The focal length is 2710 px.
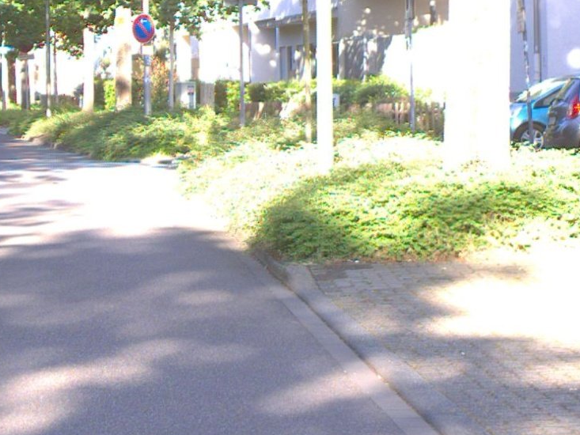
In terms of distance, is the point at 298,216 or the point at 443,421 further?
the point at 298,216

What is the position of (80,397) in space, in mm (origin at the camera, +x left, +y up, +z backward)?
(978, -833, -12643)

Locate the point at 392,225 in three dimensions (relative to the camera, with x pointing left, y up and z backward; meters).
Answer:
(-0.76, -0.06, -20.34)

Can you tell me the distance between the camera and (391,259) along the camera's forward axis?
65.7 feet

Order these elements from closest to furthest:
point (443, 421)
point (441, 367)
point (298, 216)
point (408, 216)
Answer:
point (443, 421)
point (441, 367)
point (408, 216)
point (298, 216)

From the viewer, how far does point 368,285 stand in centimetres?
1881

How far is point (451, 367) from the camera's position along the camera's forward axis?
13918 mm

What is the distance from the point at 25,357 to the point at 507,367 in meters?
2.53

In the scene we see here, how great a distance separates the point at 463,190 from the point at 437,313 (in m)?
3.75

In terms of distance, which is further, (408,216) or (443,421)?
(408,216)

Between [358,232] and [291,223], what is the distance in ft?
8.76

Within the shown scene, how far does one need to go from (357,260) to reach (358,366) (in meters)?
5.74

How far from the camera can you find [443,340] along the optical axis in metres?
15.2

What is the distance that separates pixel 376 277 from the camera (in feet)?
62.8

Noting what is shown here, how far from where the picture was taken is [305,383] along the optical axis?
43.8 feet

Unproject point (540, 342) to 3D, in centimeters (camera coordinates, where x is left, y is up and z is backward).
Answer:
(-135, -66, -1475)

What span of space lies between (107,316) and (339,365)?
293cm

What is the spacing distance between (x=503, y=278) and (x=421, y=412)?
6496 millimetres

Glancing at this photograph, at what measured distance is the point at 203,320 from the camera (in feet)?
53.9

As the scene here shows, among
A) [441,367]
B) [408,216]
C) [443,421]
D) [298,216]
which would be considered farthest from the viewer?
[298,216]

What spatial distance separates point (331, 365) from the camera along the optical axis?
14255 mm

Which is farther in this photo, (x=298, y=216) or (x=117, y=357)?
(x=298, y=216)

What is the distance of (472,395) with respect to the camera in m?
12.8
